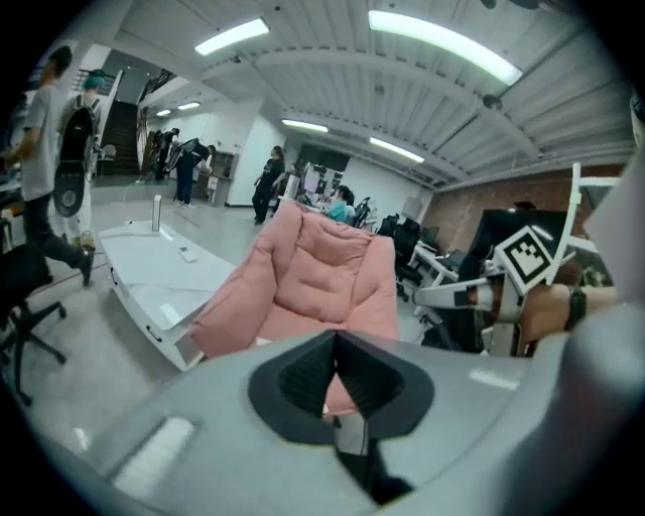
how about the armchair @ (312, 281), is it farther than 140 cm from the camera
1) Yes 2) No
2

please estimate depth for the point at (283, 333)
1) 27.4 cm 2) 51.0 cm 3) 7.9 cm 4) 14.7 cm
2

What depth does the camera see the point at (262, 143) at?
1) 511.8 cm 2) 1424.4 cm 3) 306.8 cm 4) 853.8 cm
3

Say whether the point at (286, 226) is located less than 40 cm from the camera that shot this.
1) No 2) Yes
1

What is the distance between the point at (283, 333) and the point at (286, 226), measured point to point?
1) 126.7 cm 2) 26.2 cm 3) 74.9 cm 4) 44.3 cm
4

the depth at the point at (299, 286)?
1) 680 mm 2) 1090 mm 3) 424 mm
1

